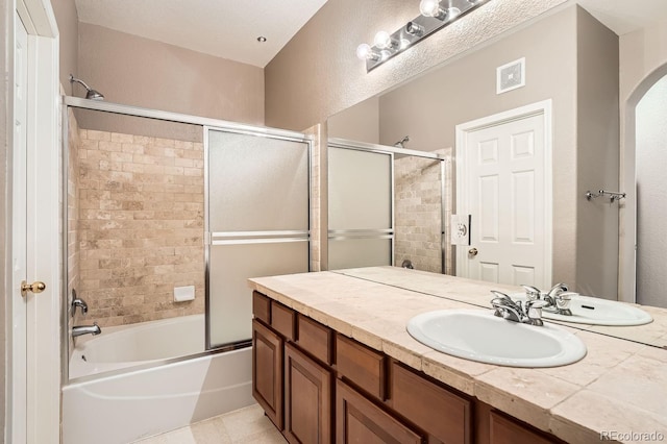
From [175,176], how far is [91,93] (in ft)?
2.92

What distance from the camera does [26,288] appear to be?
4.77 ft

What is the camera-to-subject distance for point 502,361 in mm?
787

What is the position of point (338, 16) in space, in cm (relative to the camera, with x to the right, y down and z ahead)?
(3, -142, 234)

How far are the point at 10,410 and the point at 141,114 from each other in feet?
5.01

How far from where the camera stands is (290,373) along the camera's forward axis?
5.14 feet

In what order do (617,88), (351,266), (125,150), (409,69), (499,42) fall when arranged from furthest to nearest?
(125,150), (351,266), (409,69), (499,42), (617,88)

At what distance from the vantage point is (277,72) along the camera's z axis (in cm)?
313

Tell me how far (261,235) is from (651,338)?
1963 millimetres

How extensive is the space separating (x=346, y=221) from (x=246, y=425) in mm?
1394

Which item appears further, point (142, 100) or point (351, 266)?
point (142, 100)

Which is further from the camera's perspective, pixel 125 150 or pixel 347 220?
pixel 125 150

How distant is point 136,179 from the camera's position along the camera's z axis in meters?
2.81

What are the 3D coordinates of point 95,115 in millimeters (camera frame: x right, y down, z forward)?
(-1839, -825, 2625)

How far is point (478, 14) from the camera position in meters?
1.48

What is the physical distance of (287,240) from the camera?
244 cm

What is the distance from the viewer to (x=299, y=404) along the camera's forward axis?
1.48 m

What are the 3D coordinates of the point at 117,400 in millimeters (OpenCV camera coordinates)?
(-1179, 975, 1854)

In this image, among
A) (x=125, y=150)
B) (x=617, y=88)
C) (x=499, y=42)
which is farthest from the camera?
(x=125, y=150)

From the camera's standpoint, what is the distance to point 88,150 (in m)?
2.58

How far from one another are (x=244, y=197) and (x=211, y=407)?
1333 millimetres

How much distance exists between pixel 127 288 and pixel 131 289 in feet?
0.10

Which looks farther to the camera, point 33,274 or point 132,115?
point 132,115
